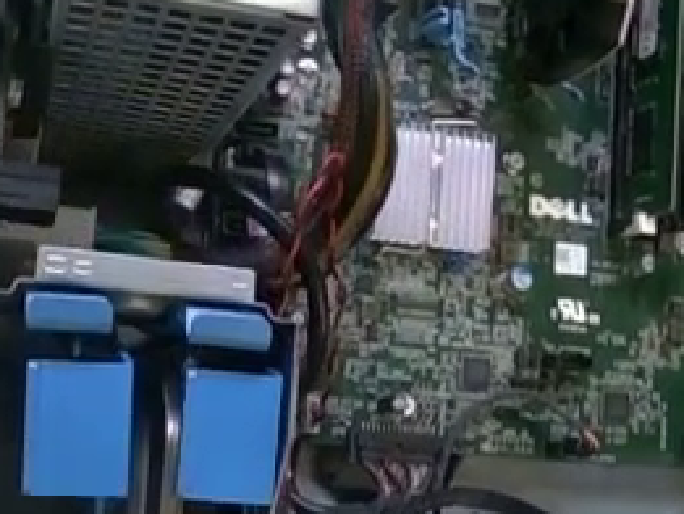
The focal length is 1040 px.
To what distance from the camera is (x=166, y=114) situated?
278 millimetres

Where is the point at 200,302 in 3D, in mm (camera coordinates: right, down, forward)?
(-29, 9, 208)

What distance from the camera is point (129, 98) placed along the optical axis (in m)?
0.268

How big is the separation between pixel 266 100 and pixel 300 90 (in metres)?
0.013

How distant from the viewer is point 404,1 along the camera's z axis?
38.5cm

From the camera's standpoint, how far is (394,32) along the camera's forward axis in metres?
0.382

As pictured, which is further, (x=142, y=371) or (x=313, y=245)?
(x=313, y=245)

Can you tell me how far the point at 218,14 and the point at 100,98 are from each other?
0.067 meters

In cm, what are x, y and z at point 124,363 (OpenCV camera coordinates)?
(-4.3, 2.1, 20.0)

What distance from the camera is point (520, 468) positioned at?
1.264 ft

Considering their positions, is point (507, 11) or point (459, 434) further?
point (507, 11)

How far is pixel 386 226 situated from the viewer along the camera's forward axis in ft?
1.194

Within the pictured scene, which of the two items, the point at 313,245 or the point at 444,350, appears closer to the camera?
the point at 313,245

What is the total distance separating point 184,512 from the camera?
0.202m

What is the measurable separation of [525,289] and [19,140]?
0.693ft

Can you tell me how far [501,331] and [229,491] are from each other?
196 mm

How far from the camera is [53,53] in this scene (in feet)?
0.778

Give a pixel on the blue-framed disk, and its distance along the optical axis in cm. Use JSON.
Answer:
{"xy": [129, 449], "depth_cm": 20.9}
